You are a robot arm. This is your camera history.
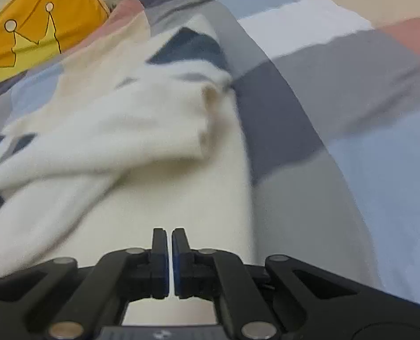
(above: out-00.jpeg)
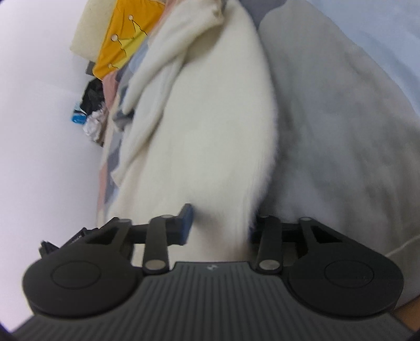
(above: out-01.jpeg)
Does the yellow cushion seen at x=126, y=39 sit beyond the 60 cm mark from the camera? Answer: Yes.
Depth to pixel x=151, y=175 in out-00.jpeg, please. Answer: 29.1 cm.
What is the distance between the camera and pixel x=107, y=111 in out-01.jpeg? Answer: 121.7 cm.
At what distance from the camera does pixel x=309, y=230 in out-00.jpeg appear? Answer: 21.5 cm.
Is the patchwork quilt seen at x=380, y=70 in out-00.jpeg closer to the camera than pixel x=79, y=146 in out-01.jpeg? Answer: Yes.
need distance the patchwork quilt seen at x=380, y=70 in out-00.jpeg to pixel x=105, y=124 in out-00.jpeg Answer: 29.2 cm.
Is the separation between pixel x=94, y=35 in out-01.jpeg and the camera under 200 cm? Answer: Yes.
